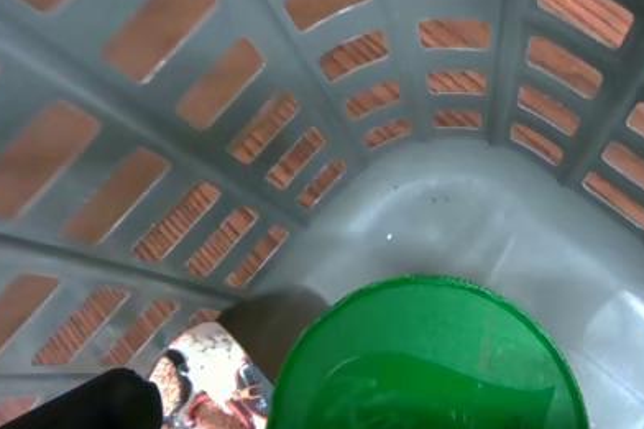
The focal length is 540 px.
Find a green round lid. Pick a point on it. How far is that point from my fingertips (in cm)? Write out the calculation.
Where the fingertips would meet: at (395, 402), depth ≈ 9.5 cm
Green round lid: at (429, 416), depth ≈ 10.8 cm
Ahead = object depth - fingertip depth = 10.8 - 9.5 = 1.3 cm
Right of the fingertips ≈ 0.7 cm
Down from the fingertips ≈ 0.7 cm
Distance = √(ahead² + right² + down²) = √(1.3² + 0.7² + 0.7²) = 1.6 cm
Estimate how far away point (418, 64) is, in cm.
15.0
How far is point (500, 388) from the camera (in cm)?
10.7
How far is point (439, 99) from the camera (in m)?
0.169
